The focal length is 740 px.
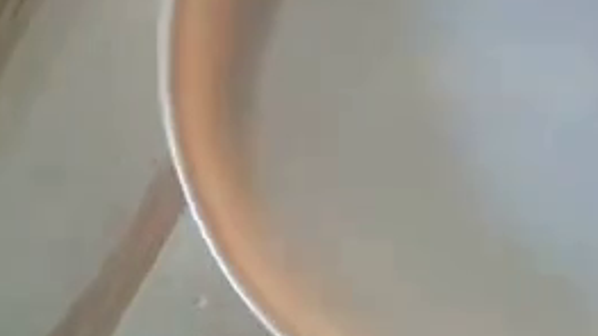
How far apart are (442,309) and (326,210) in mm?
40

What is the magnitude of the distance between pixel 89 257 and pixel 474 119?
0.11m

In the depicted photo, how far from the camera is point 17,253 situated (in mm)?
194

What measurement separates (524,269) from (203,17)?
0.11 metres

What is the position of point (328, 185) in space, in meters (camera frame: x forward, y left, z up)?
(0.195, -0.007, -0.005)

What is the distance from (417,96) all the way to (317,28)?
31mm

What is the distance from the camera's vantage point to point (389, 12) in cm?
19.8

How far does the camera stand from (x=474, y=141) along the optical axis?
19.6 cm

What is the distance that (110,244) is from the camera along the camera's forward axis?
0.19 metres

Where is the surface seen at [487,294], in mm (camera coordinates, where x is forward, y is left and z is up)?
(193, -49, -33)

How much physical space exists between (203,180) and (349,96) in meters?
0.04

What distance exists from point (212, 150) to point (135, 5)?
44 mm

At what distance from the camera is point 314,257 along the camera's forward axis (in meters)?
0.19

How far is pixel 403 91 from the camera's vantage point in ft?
0.65

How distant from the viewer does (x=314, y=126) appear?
0.20 meters

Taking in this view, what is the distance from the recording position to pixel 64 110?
0.20 meters

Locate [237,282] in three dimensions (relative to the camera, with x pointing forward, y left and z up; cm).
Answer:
(18.6, 1.6, -2.9)

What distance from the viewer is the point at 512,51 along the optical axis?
0.20m
